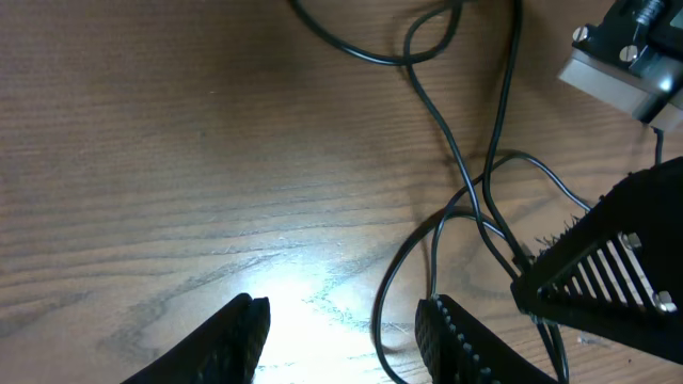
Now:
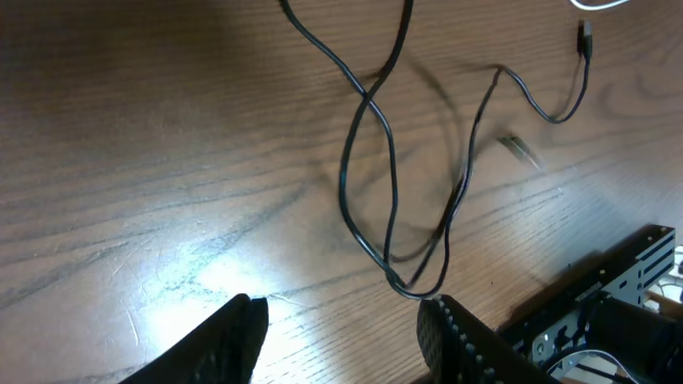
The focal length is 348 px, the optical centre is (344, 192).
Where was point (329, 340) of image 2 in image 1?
hidden
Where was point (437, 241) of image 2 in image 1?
hidden
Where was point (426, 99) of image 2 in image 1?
[571, 148]
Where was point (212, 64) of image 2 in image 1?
[371, 103]
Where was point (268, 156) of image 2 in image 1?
[407, 190]
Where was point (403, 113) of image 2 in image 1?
[545, 160]
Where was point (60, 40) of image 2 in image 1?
[260, 80]
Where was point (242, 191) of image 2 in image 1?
[380, 220]
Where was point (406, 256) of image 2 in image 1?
hidden
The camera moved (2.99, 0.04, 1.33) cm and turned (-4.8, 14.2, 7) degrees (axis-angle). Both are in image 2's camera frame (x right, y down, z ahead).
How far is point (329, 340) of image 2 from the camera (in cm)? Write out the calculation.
Same point in image 1: hidden, so can't triangulate
Depth by eye ~ 25.3 cm
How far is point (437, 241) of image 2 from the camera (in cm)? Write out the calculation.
Same point in image 1: hidden, so can't triangulate
Depth by eye ~ 28.7 cm
